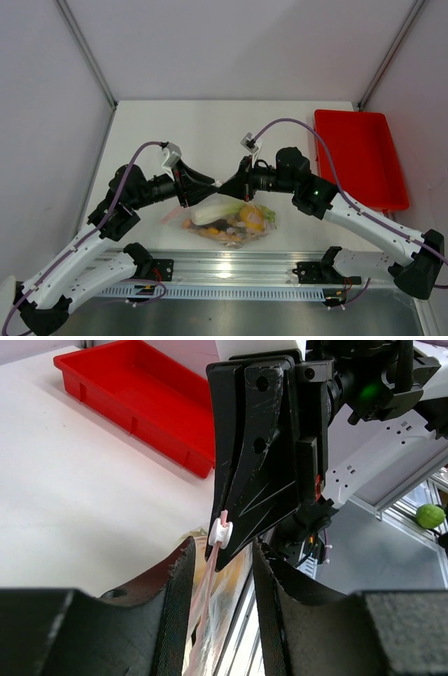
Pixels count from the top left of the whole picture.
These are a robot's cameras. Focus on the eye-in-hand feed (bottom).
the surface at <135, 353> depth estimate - 31.9 inches
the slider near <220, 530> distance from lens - 6.6 inches
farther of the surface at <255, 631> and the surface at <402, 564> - the surface at <402, 564>
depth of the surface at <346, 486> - 19.5 inches
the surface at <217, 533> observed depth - 6.6 inches
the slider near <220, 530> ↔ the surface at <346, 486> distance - 15.7 inches
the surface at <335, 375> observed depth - 8.4 inches
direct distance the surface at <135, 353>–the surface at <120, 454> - 15.9 inches
